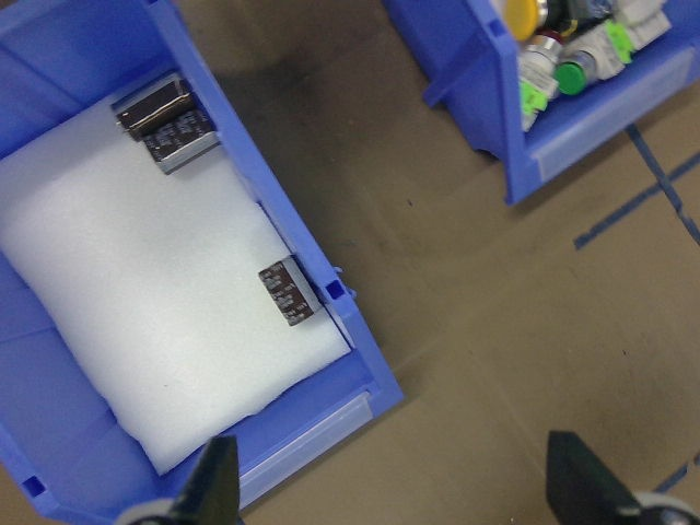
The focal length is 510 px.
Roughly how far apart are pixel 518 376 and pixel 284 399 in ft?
0.673

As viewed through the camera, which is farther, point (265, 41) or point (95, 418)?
point (265, 41)

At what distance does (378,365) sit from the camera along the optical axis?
1.086 feet

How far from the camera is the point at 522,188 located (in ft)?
1.269

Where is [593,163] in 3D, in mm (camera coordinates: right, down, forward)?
(212, -87, 449)

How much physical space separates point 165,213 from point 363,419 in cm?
20.7

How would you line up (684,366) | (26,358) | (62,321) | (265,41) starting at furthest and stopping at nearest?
(684,366), (265,41), (62,321), (26,358)

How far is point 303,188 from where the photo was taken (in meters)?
0.416

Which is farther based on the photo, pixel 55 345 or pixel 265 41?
pixel 265 41

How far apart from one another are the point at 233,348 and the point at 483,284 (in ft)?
0.709

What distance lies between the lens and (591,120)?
1.217 ft

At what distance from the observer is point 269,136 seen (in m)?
0.412

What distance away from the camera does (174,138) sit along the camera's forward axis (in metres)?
0.346

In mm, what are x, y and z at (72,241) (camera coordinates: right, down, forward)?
(-204, -15, 366)

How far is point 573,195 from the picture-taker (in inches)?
17.59

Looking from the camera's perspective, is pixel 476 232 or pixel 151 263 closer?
pixel 151 263

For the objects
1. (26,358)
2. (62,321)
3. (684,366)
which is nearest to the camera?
(26,358)

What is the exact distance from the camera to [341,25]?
0.418 metres

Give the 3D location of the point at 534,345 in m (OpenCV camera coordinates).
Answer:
(0.158, 0.073, 0.445)

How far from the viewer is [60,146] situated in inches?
14.30

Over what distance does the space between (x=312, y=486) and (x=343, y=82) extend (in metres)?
0.337

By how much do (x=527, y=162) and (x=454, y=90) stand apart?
81mm

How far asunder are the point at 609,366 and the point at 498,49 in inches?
12.14
